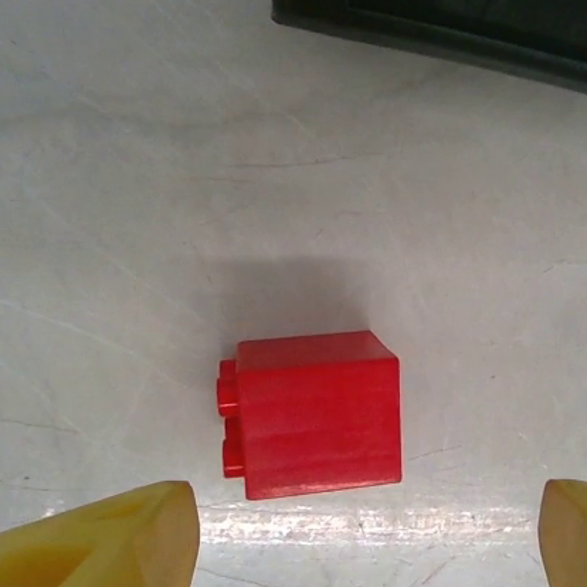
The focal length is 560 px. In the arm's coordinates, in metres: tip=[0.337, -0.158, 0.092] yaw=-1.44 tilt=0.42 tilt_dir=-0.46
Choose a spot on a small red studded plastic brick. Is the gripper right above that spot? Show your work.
Small red studded plastic brick: at (315, 413)
Where the gripper would land: (326, 433)
Error right in the image: about -0.002 m
Error up in the image: about 0.005 m
Image right, in the arm's axes = (cos(yaw), sin(yaw)) = (cos(-1.44), sin(-1.44)) = (0.130, -0.991)
Image up, in the arm's axes = (-sin(yaw), cos(yaw)) = (0.991, 0.130)
Move = error right * image right + error up * image up = -0.002 * (0.130, -0.991) + 0.005 * (0.991, 0.130) = (0.005, 0.003) m
New position = tip + move = (0.337, -0.158) + (0.005, 0.003) = (0.342, -0.155) m
Distance to move = sqrt(0.005^2 + 0.003^2) = 0.006 m
Lined up (within 0.02 m)? 0.006 < 0.02, so yes
